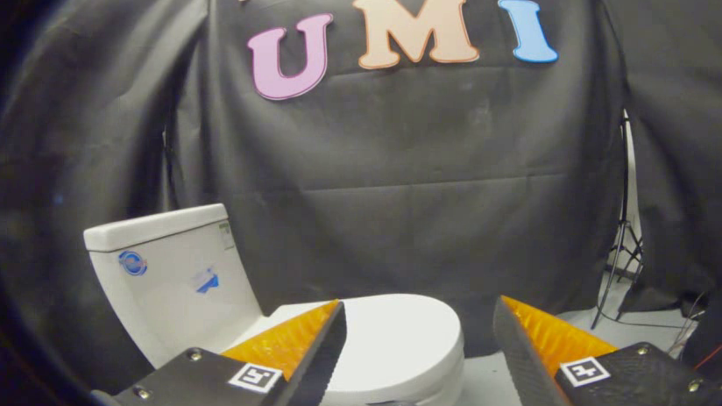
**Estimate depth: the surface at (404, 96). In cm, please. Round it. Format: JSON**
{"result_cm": 77}

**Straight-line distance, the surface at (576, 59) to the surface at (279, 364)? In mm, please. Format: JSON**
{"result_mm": 1032}

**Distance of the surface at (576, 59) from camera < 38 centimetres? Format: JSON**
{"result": false}

